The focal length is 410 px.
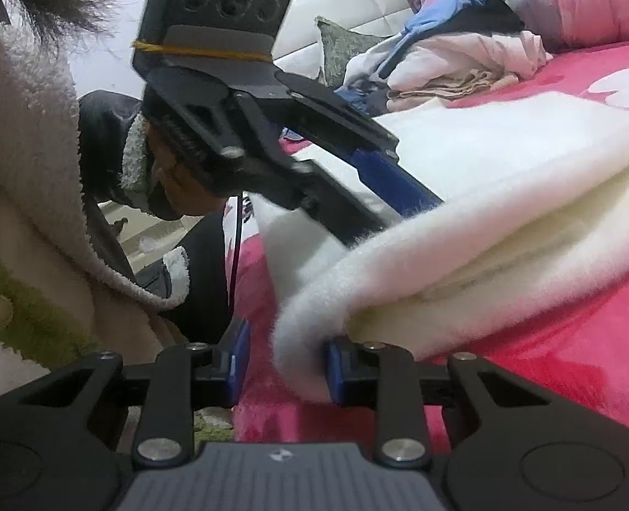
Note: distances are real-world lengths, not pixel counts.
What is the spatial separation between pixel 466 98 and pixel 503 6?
0.24 metres

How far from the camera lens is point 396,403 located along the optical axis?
0.245 ft

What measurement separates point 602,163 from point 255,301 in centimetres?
23.5

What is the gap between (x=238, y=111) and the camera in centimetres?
17.8

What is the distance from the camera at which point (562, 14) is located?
1.747 feet

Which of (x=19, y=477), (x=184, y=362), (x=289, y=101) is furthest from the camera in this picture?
(x=289, y=101)

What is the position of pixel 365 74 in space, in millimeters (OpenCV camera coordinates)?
(114, -384, 823)

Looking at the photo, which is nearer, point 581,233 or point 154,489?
point 154,489

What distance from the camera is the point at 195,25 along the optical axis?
0.19m

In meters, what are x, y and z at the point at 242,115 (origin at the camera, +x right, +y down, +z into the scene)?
(-0.032, -0.062, 0.176)

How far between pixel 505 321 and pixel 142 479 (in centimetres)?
13.8

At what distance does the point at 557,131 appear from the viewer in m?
0.24

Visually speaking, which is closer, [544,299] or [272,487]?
[272,487]

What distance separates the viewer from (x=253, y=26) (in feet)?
0.71

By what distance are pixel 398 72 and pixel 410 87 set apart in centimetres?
3.4

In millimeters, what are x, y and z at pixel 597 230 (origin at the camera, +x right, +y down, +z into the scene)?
(125, -9, 151)

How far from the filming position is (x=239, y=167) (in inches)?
5.94

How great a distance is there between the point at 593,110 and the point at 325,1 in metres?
1.42

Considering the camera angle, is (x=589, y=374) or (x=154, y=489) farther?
(x=589, y=374)

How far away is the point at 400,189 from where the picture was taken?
197mm

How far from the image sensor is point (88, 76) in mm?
1339

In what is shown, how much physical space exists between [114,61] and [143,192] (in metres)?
1.42

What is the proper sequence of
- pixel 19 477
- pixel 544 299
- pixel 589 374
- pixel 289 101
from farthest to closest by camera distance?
pixel 289 101 → pixel 544 299 → pixel 589 374 → pixel 19 477
